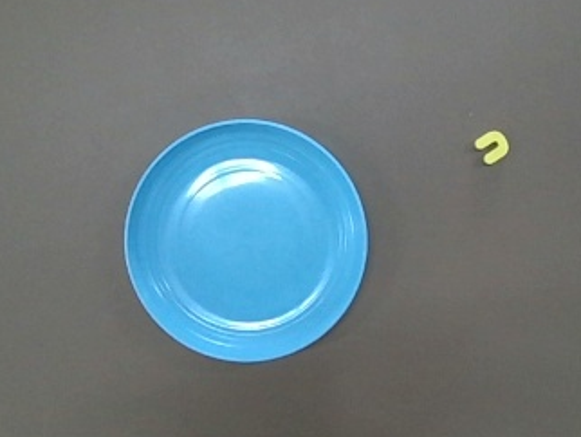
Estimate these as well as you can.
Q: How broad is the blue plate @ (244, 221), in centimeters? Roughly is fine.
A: The blue plate @ (244, 221): about 20 cm.
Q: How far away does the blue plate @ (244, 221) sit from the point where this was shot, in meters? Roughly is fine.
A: 0.59 m, roughly.
